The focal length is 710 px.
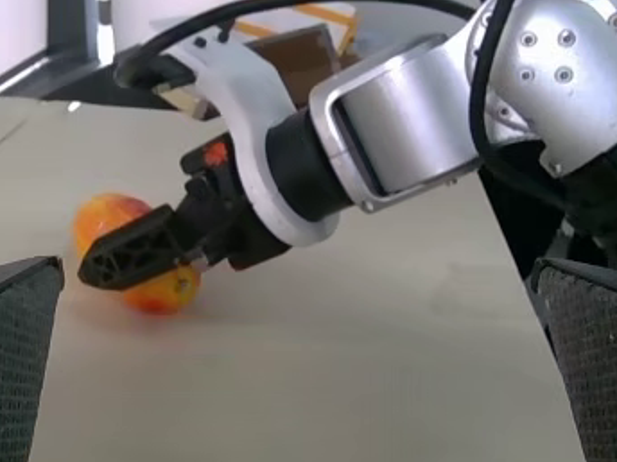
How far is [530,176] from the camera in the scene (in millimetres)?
271

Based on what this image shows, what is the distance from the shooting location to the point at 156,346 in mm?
334

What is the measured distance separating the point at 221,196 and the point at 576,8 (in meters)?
0.147

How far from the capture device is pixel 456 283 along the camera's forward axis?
16.71 inches

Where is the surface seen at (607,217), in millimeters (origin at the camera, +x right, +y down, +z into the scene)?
(106, -5, 263)

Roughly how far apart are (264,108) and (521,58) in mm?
101

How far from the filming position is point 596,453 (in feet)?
0.298

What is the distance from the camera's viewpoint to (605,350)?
3.47 inches

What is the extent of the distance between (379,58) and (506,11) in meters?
0.049

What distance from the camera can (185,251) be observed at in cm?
30.5

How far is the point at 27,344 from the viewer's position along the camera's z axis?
0.085 m

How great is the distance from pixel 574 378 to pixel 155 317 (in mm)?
284

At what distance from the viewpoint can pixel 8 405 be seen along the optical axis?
0.077 metres

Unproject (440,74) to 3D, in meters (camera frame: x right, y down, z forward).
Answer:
(0.047, -0.057, 0.263)

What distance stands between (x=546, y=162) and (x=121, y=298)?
22.1 centimetres

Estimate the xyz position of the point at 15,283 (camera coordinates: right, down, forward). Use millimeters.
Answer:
(-35, 6, 82)

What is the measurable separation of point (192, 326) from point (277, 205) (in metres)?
0.101

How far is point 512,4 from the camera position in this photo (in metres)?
0.244
